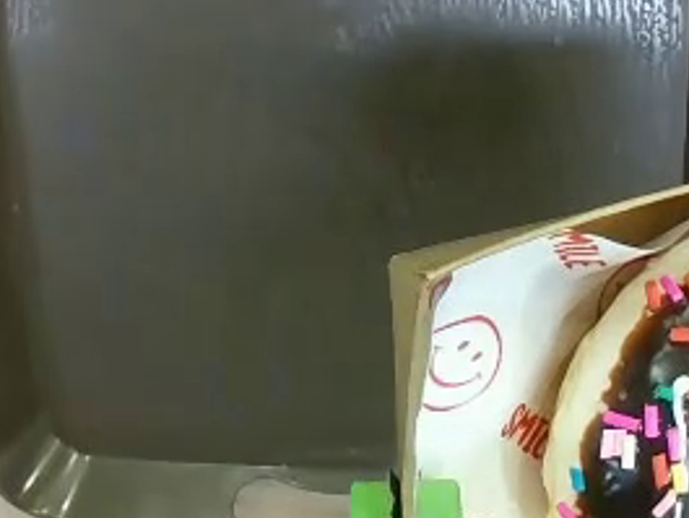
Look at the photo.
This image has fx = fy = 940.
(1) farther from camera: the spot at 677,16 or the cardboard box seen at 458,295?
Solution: Farther: the spot at 677,16
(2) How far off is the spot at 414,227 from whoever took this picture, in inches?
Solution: Approximately 13.2 in.
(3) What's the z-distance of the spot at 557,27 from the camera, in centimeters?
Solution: The depth is 30.7 cm.
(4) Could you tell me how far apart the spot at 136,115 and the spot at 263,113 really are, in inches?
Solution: They're about 1.9 in apart.
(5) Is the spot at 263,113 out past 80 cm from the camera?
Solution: No.
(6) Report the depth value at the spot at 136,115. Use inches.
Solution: 13.1 in.
